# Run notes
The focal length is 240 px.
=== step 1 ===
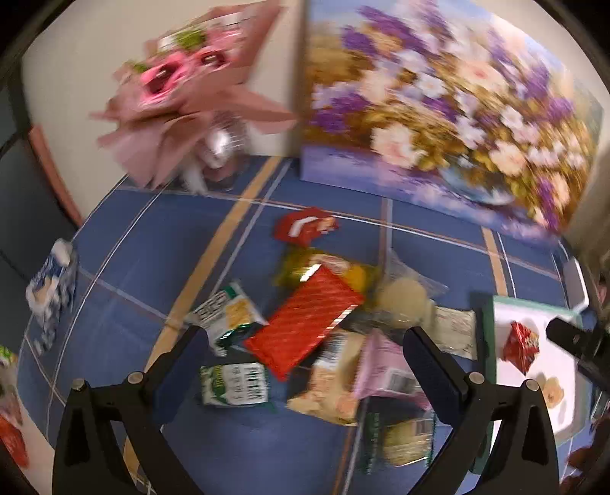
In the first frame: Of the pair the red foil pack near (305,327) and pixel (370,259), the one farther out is pixel (370,259).
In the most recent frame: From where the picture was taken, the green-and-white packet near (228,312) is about 23.2 centimeters away.
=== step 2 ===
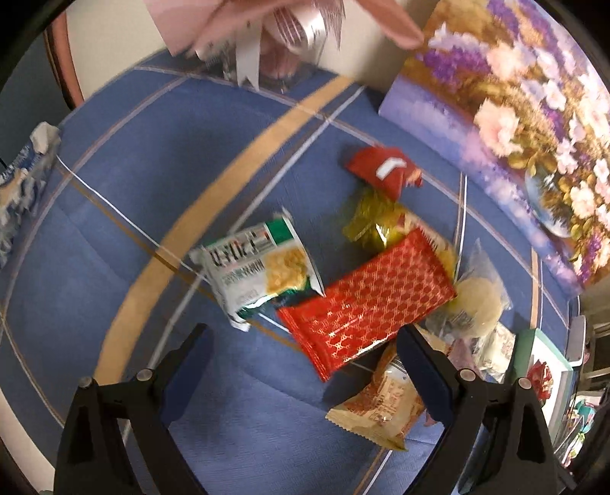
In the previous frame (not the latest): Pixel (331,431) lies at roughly 18.4 centimeters from the camera.
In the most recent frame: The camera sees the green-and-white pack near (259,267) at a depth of 14.6 centimeters.
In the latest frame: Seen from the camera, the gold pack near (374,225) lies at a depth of 16.7 centimeters.
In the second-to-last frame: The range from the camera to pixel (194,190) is 34.3 centimeters.
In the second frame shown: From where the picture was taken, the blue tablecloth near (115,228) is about 15.7 centimeters away.
